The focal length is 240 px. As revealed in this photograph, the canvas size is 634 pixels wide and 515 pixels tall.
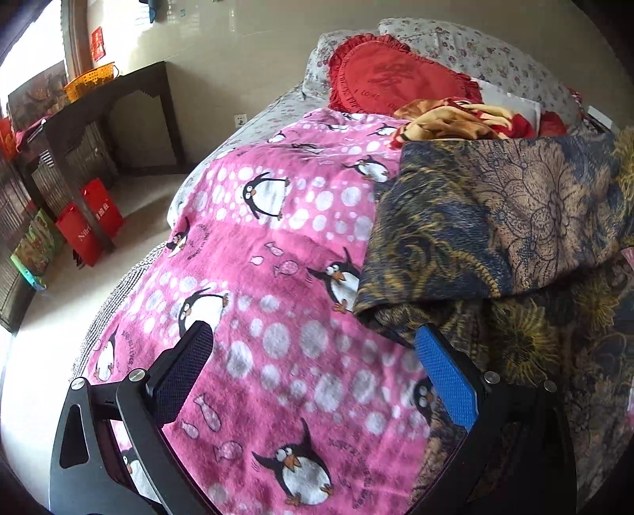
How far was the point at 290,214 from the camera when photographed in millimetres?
231

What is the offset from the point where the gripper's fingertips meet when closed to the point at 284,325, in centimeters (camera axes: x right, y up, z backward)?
(-1.9, -0.9, -2.5)

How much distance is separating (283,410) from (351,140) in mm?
378

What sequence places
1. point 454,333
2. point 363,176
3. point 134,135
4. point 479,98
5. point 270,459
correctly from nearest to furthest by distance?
point 270,459, point 454,333, point 363,176, point 479,98, point 134,135

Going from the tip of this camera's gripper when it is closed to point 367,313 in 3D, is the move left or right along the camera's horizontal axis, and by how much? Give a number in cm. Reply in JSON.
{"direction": "right", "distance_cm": 3.4}

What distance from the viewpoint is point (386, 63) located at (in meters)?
0.492

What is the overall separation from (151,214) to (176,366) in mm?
1387

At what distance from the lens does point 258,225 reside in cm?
23.3

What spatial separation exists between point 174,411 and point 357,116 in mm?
600

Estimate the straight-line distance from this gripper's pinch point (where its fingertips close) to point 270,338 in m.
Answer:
0.038

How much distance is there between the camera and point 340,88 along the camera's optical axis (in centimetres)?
57.0

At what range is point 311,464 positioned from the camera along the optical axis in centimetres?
10.9

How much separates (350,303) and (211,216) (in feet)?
0.596

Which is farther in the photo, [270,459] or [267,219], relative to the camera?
[267,219]

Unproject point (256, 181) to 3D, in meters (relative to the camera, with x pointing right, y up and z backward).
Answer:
(-0.060, 0.081, -0.243)

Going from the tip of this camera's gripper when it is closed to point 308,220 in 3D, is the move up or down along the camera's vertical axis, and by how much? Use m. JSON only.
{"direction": "up", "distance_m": 0.069}

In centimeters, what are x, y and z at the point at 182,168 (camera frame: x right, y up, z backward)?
(-89.0, 61.4, -140.3)

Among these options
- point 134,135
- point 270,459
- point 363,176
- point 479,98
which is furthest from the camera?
point 134,135

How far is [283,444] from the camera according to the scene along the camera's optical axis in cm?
11.5

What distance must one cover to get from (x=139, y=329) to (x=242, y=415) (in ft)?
0.387

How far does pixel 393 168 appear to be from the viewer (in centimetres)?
23.7

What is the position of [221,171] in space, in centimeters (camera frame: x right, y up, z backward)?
(-10.8, 10.3, -25.9)

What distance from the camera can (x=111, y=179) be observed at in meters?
1.429

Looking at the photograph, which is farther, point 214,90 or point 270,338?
point 214,90

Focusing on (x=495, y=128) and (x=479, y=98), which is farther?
(x=479, y=98)

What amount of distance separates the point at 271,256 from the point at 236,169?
5.02 inches

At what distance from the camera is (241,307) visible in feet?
0.531
